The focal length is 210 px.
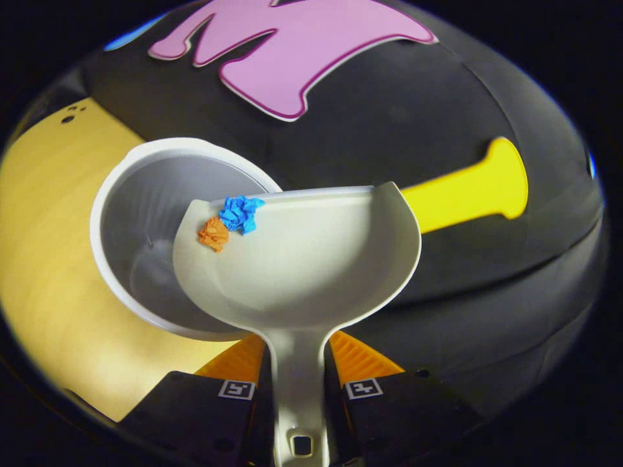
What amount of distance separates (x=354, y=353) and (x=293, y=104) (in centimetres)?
29.3

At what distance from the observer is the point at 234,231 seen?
0.565ft

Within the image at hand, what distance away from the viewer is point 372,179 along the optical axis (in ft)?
0.92

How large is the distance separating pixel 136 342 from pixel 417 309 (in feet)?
2.15

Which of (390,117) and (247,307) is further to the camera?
(390,117)

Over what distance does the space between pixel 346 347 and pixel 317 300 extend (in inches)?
1.86

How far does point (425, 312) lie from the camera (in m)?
0.47

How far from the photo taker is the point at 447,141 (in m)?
0.20

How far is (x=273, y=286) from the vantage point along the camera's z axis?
0.15 meters

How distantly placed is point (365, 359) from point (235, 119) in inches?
13.44

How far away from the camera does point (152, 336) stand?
0.741ft

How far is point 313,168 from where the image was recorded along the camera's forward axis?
290 mm

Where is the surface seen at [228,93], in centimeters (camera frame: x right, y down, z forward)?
(-11.3, -22.9, 21.3)

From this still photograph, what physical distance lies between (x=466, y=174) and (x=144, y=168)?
0.39 metres

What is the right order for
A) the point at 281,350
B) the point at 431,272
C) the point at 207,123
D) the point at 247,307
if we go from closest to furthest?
the point at 281,350
the point at 247,307
the point at 207,123
the point at 431,272

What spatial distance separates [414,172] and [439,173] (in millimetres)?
39

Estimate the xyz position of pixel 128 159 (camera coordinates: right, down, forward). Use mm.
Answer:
(-160, -77, 119)

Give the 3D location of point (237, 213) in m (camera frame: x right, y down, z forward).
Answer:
(-0.065, -0.021, 0.174)

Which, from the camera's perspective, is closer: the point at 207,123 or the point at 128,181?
the point at 128,181

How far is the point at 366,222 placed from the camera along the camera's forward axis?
0.17 metres

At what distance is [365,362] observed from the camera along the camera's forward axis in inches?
3.33

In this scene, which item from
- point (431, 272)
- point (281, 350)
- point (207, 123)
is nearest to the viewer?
point (281, 350)

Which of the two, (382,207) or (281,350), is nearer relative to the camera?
(281,350)
